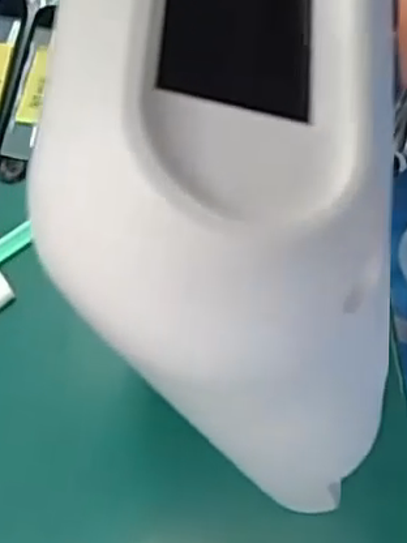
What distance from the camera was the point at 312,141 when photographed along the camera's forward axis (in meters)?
0.059

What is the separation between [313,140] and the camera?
59 millimetres

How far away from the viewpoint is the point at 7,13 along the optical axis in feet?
1.059

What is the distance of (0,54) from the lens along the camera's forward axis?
1.041 feet

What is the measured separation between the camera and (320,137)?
0.059 metres
